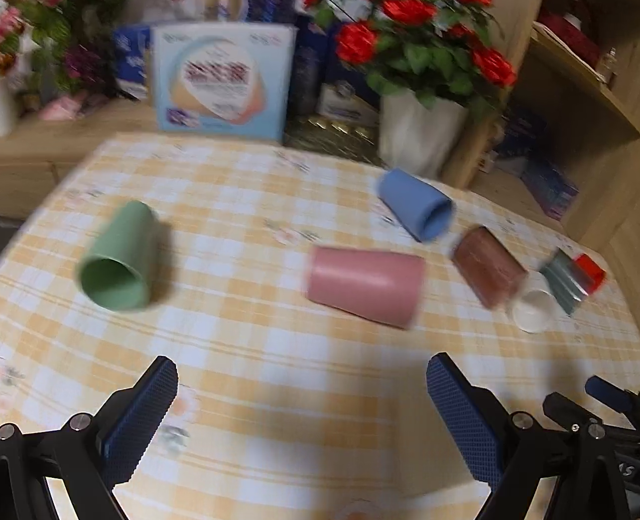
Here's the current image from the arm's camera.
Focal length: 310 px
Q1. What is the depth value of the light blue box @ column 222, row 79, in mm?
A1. 490

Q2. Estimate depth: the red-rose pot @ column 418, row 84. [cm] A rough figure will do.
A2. 40

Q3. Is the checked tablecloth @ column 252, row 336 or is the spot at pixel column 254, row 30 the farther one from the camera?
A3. spot at pixel column 254, row 30

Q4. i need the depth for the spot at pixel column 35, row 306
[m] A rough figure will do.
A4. 0.22

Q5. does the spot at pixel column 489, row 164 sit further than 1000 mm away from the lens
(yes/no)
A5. No

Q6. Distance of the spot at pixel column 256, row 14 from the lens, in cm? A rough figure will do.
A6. 48

